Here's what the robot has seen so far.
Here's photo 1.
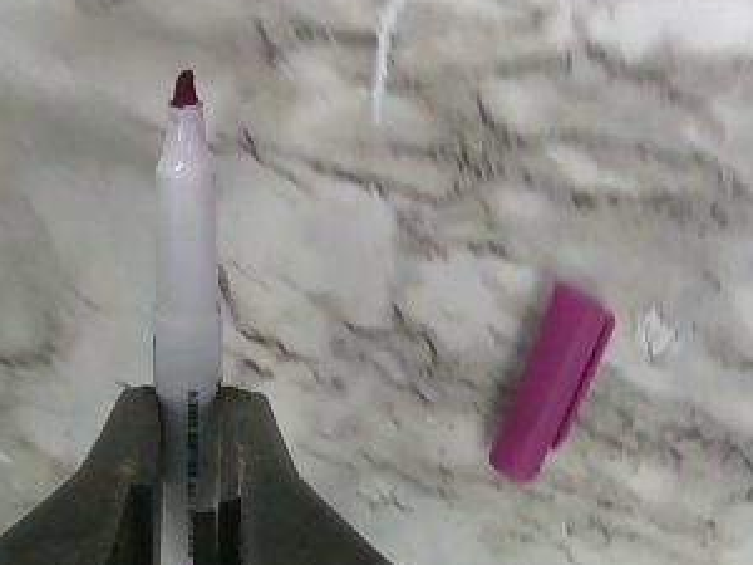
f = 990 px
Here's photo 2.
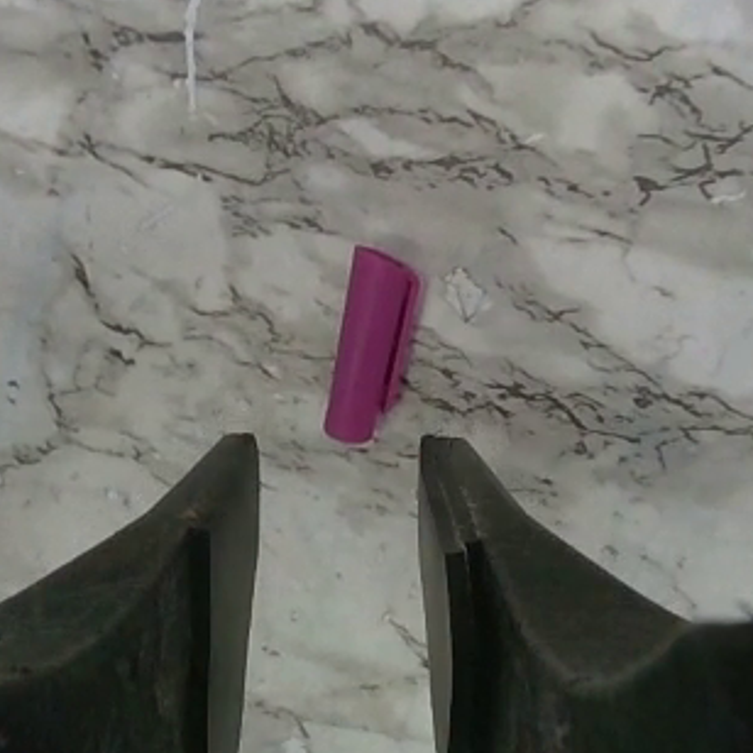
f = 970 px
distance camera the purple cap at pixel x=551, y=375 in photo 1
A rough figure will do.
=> roughly 197 millimetres
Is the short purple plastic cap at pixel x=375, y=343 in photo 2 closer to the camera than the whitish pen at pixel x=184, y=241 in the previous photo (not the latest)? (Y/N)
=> N
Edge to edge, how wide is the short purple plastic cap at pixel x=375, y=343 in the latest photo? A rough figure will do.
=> roughly 16 millimetres
